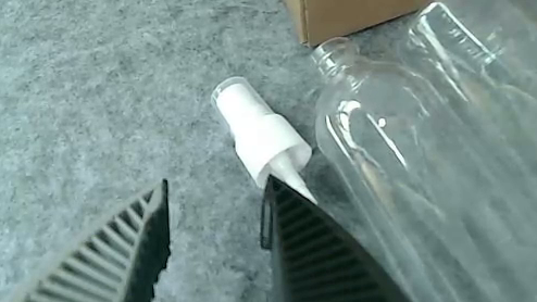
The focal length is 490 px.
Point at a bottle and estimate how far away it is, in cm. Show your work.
Location: (464, 246)
Edges: (378, 242), (512, 167)
Size in pixels = √((512 − 378)² + (242 − 167)²) = 154 px
Physical size ≈ 4.7 cm
Depth = focal length × physical size / size in pixels = 490 × 4.7 / 154 = 15.0 cm
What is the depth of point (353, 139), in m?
0.17
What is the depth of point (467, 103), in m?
0.17
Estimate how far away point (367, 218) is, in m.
0.17
